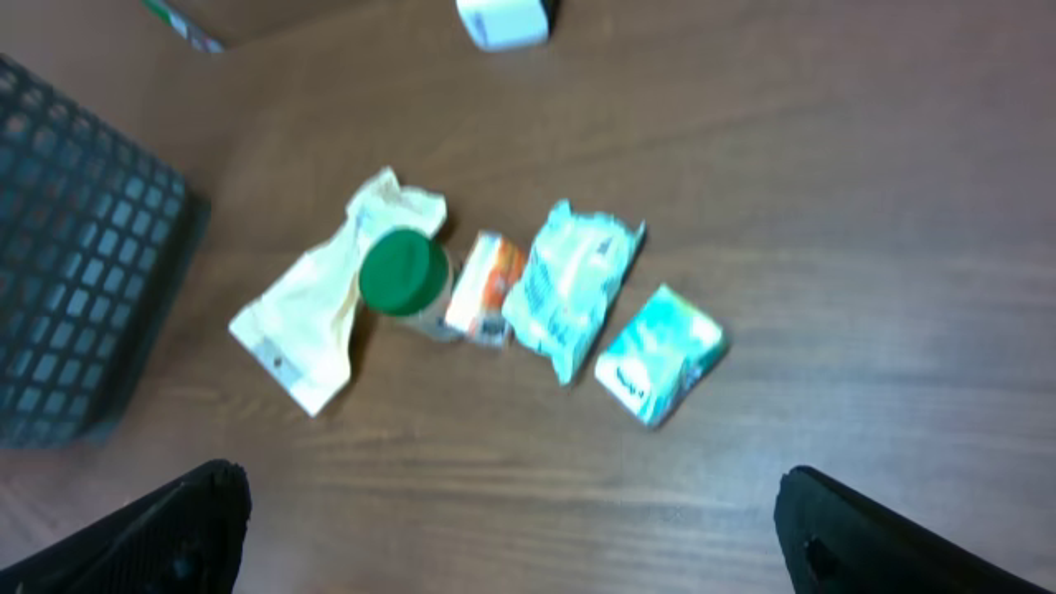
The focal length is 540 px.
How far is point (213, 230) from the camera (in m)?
0.694
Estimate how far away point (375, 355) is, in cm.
48.4
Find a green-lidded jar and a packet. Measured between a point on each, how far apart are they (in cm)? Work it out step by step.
Green-lidded jar: at (408, 269), depth ~ 38.5 cm
Packet: at (584, 246), depth ~ 39.9 cm
Offset across the image ~ 12.9 cm
Depth offset = 39.9 - 38.5 = 1.4 cm
Total distance = sqrt(offset across the image**2 + depth offset**2) = sqrt(12.9**2 + 1.4**2) = 13.0 cm
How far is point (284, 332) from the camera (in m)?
0.514
